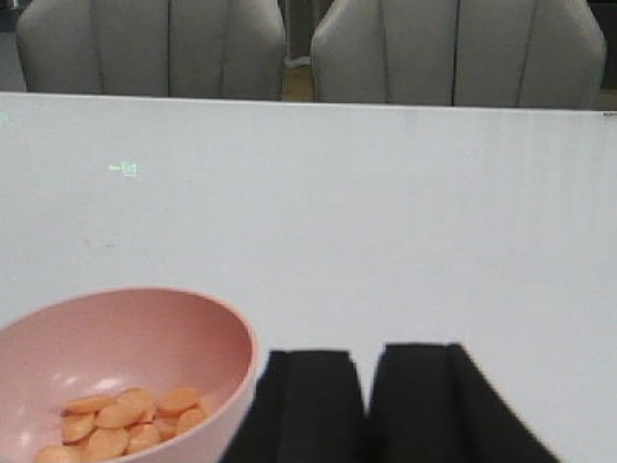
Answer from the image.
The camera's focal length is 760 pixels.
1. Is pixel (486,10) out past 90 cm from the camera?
Yes.
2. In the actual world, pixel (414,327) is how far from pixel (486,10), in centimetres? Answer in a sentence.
The straight-line distance between pixel (414,327) and pixel (486,10) is 88.3 cm.
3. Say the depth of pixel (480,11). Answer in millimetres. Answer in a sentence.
The distance between the lens and pixel (480,11) is 1224 mm.
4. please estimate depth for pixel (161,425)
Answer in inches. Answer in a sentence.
Pixel (161,425) is at a depth of 15.2 in.
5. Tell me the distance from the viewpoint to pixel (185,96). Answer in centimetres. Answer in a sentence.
The estimated depth of pixel (185,96) from the camera is 139.1 cm.
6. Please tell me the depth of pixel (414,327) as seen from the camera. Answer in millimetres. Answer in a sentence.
Pixel (414,327) lies at roughly 475 mm from the camera.
